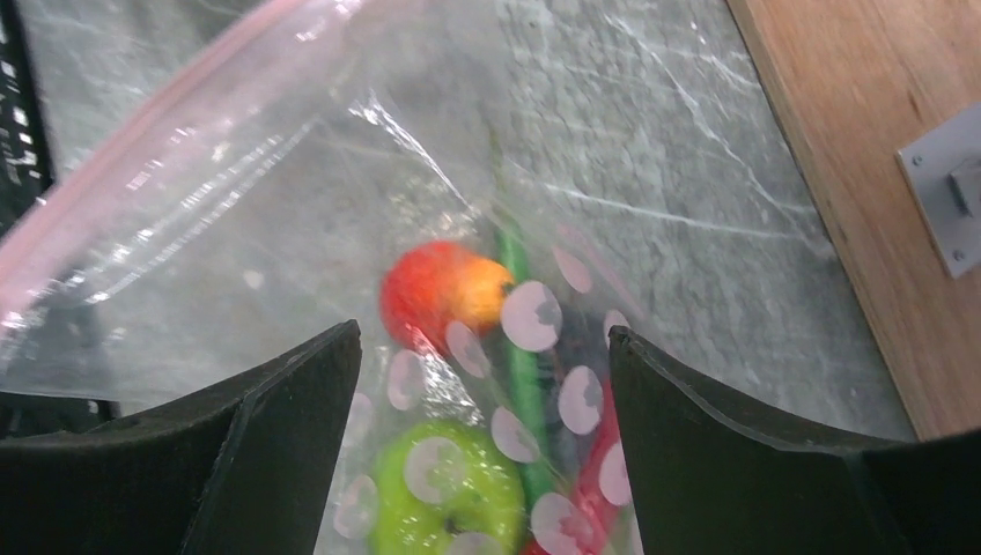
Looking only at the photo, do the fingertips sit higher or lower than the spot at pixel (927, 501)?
The fingertips are higher in the photo.
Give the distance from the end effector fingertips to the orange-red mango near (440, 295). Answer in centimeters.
Something like 7.5 centimetres.
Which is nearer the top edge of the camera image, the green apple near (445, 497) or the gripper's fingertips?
The gripper's fingertips are nearer the top of the camera image than the green apple near (445, 497).
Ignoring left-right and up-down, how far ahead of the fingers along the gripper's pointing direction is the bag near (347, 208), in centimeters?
11.9 centimetres from the fingertips.
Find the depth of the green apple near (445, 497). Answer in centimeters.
I'd estimate 20.7 centimetres.
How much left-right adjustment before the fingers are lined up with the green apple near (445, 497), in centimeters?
It comes to 1.6 centimetres left.
